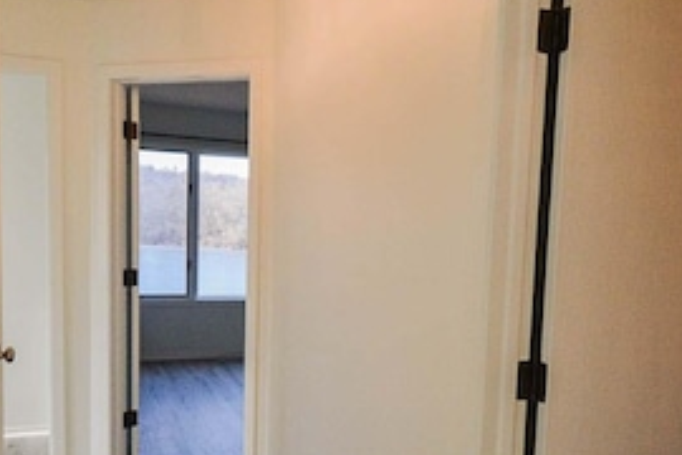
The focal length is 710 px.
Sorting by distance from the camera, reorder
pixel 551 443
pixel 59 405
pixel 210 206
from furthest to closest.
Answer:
pixel 210 206 → pixel 59 405 → pixel 551 443

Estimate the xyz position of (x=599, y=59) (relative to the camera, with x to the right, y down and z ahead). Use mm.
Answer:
(543, -343, 1487)

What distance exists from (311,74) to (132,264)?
5.11ft

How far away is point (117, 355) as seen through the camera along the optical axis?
142 inches

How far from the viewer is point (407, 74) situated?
74.9 inches

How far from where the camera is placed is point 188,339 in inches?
285

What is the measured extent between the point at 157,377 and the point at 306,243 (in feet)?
13.7

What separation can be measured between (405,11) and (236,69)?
5.05 ft

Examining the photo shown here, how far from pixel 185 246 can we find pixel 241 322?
956mm

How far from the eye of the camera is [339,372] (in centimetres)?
237

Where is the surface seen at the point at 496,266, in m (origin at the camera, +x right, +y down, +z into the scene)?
(0.33, 0.09, 1.48)

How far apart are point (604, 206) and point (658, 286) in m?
0.24

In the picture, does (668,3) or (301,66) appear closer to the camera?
(668,3)

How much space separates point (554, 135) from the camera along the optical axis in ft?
4.92

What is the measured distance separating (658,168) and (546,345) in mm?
458

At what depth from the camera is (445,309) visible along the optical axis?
1646 millimetres

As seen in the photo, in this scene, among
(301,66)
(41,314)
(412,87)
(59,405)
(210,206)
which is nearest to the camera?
(412,87)

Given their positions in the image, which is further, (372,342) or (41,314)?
(41,314)

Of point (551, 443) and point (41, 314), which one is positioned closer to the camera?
point (551, 443)

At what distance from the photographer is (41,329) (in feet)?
15.1

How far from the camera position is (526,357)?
1.50 metres

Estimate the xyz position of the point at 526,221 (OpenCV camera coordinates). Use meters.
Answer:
(0.40, -0.01, 1.49)

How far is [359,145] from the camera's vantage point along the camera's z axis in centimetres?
224
